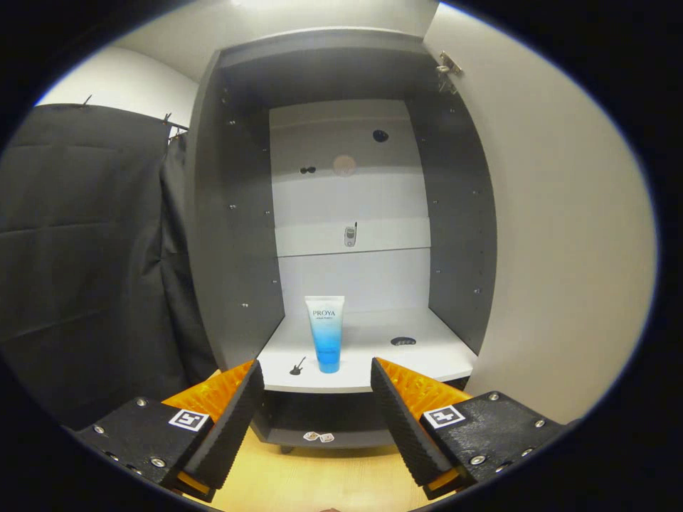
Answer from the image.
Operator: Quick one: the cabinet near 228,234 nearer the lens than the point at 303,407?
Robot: Yep
